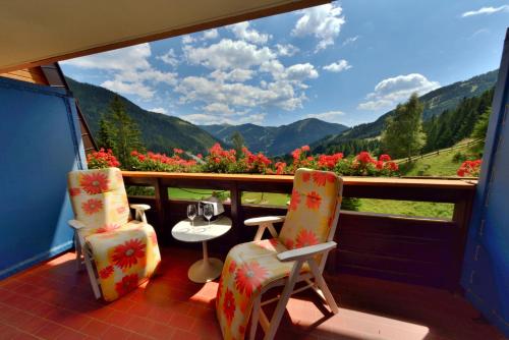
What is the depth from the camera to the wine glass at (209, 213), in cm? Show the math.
Opposite edges: (208, 203), (208, 223)
True size across the line of sight ≈ 21.1 cm
Apparent size = 223 - 203 = 20 px
Focal length ≈ 180 px
Depth = focal length × true size / apparent size = 180 × 21.1 / 20 = 189.9 cm
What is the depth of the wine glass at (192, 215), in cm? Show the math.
Opposite edges: (191, 203), (191, 226)
True size across the line of sight ≈ 24.0 cm
Apparent size = 226 - 203 = 23 px
Depth = focal length × true size / apparent size = 180 × 24.0 / 23 = 187.8 cm
